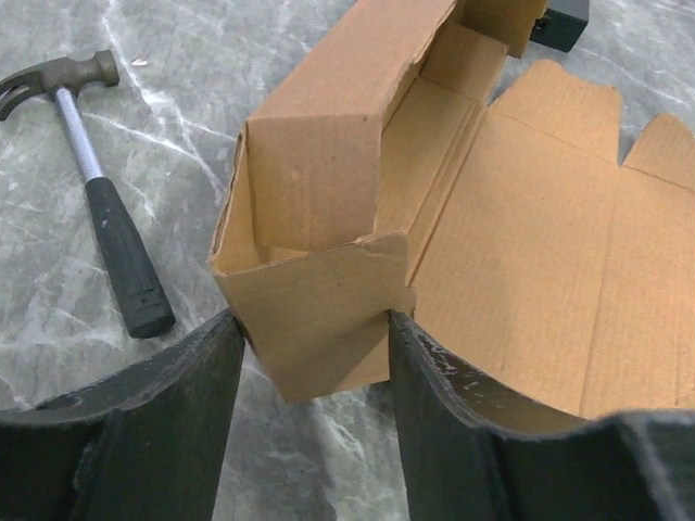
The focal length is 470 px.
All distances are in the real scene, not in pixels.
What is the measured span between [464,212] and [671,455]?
0.227 meters

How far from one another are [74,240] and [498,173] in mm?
224

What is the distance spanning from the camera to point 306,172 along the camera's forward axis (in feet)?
0.436

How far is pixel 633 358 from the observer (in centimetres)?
22.7

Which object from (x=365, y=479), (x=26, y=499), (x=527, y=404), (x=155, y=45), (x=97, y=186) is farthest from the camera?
(x=155, y=45)

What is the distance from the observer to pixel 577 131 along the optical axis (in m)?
0.301

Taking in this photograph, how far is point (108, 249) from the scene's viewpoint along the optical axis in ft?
0.647

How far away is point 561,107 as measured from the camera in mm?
310

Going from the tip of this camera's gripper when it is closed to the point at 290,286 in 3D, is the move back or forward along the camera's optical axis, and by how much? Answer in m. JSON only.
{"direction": "back", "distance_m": 0.021}

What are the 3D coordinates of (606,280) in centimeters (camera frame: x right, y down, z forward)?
(13.6, 1.1, 24.8)

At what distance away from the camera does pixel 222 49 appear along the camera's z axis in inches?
11.45

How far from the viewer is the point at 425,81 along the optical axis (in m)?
0.299

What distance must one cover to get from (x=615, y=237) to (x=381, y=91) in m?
0.196

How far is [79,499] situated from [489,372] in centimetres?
18.2

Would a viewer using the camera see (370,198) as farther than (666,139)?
No

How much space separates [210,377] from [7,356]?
4.91 inches

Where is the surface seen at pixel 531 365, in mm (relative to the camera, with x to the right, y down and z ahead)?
(84, 48, 215)

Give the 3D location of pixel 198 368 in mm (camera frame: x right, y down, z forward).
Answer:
(-32, 23, 99)

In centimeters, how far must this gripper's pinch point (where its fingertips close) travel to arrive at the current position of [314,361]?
1.6

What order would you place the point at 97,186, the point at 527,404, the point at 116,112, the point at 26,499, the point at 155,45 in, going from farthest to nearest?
the point at 155,45 > the point at 116,112 > the point at 97,186 > the point at 527,404 > the point at 26,499

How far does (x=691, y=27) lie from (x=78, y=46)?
47.7 centimetres

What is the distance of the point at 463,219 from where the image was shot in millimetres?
251

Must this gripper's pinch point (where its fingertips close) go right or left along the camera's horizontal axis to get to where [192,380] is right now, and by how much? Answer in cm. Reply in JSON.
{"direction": "left", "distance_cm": 2.1}

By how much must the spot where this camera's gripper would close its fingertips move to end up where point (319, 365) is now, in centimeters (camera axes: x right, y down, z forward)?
(0.1, 1.7, 0.7)

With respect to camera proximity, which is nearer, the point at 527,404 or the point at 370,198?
the point at 527,404

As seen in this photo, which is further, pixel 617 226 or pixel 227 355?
pixel 617 226

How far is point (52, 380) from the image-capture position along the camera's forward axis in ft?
0.584
